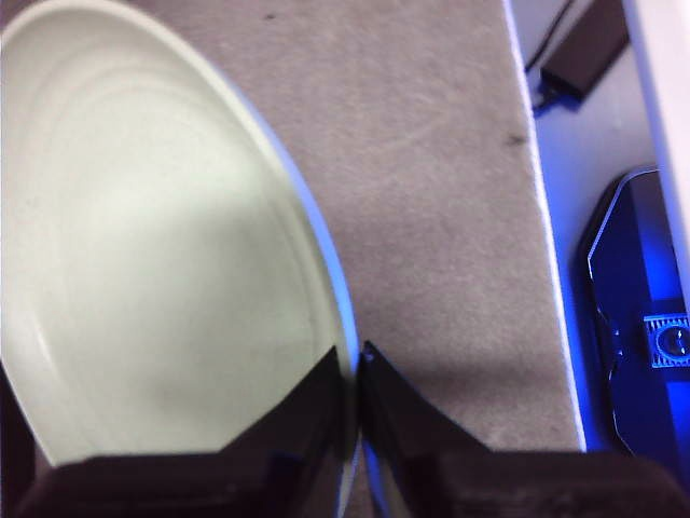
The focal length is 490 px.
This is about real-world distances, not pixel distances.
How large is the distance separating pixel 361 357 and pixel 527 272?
131mm

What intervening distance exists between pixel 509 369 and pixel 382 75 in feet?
0.527

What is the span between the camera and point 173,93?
0.543ft

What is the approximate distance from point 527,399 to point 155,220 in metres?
0.172

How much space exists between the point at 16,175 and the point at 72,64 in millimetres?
59

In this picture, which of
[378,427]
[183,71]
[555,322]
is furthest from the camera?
[555,322]

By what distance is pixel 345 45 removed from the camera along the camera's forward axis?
0.267 meters

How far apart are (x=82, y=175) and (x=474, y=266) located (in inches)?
6.75

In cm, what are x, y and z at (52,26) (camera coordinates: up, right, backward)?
(7.9, -10.1, -16.5)

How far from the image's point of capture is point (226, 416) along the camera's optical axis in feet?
0.592

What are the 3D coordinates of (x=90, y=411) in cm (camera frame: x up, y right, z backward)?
(-6.5, -11.3, -21.1)

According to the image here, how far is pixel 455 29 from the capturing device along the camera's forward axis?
0.245 m

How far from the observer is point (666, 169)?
0.211 meters

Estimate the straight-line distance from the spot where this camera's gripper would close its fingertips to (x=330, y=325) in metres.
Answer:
0.020

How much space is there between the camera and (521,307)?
222mm

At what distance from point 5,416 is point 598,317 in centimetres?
88.1

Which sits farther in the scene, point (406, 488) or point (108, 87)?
point (108, 87)

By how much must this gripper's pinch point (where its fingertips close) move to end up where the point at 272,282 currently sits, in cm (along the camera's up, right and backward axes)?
(1.9, -2.7, -3.1)

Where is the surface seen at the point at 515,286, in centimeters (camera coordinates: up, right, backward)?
(-1.2, 7.4, -22.4)

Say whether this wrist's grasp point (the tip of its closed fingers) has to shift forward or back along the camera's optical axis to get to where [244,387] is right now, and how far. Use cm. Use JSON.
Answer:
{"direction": "forward", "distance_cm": 4.3}

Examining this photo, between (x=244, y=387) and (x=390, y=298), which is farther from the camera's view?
(x=390, y=298)

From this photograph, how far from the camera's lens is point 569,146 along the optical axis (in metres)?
0.960

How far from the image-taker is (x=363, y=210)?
0.254m

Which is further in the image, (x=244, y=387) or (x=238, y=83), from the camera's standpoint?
(x=238, y=83)

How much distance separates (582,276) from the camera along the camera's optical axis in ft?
3.011

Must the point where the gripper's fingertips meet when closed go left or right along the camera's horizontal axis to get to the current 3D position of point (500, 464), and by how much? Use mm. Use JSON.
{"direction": "right", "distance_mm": 17}

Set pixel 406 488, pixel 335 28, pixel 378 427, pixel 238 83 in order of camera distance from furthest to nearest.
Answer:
pixel 238 83
pixel 335 28
pixel 378 427
pixel 406 488
